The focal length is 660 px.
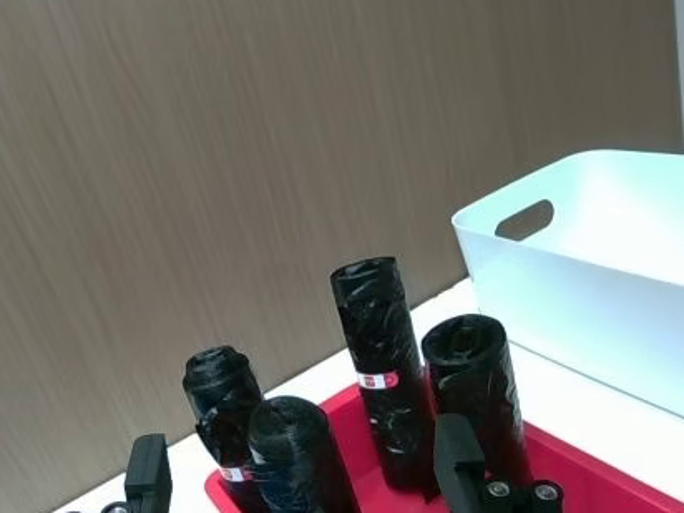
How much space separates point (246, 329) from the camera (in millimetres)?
615

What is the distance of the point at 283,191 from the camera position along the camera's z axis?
605 millimetres

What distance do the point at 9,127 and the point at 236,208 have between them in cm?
20.1

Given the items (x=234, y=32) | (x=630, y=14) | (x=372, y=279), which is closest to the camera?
(x=372, y=279)

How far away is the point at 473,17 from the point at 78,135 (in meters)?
0.42

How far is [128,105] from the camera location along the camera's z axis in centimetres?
51.1

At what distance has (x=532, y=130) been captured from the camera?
758 mm

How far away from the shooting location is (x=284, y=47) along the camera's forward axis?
574 mm

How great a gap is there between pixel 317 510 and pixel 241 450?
0.09 meters

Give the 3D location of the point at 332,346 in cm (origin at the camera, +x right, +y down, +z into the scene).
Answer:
(-1.1, 9.1, 67.4)

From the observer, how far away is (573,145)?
0.80 meters

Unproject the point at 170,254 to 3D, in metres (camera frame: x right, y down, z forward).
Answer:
(-0.149, -0.001, 0.558)

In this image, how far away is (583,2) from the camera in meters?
0.76

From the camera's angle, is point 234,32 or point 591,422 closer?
point 591,422

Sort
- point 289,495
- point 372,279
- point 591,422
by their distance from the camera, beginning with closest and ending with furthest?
point 289,495, point 372,279, point 591,422

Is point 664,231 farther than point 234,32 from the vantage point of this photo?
Yes

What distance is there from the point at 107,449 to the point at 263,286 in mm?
201

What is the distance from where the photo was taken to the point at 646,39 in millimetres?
824

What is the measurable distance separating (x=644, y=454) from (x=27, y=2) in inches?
21.14

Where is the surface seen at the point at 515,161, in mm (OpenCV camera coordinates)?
(193, -107, 754)

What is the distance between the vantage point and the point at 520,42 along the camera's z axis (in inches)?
28.35

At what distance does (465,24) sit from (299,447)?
0.52 m

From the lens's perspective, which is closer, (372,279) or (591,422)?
(372,279)
